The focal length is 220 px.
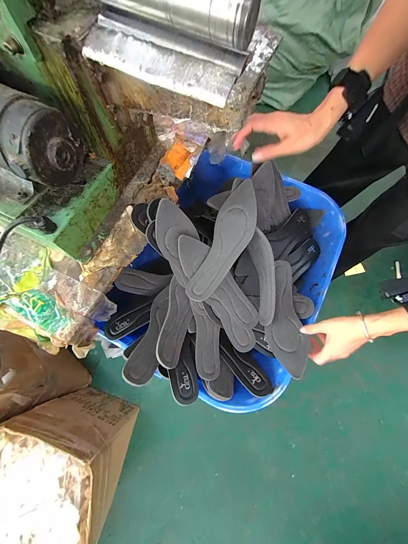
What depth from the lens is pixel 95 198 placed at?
14.54 inches

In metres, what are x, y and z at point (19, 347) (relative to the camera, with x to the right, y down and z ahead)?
(-0.528, 0.220, 0.605)

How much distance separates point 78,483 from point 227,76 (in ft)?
2.720

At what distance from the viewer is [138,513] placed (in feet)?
2.421

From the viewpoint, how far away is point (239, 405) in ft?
1.327

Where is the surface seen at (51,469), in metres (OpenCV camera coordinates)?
(-0.363, 0.470, 0.482)

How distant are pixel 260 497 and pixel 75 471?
67.6 centimetres

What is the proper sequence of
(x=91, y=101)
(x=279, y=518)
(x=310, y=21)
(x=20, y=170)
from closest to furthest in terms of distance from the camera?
1. (x=20, y=170)
2. (x=91, y=101)
3. (x=279, y=518)
4. (x=310, y=21)

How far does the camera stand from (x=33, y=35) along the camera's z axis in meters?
0.243

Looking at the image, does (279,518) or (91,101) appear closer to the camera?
(91,101)

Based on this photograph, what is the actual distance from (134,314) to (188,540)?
2.998 feet

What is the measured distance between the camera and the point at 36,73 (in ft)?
0.924

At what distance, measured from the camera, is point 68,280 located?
374 millimetres

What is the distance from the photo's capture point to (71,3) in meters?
0.253

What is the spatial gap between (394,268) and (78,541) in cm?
152.9

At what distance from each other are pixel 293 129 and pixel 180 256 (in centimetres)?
28.1

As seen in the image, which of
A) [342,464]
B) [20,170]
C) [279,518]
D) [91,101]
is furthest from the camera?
[342,464]

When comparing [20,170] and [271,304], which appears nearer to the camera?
[20,170]

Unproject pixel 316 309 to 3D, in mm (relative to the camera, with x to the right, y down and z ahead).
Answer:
(250, 86, 479)

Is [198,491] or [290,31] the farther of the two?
[290,31]

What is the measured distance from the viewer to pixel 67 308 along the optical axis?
0.352 metres

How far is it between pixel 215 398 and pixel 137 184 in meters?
0.445

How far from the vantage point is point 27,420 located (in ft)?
1.726
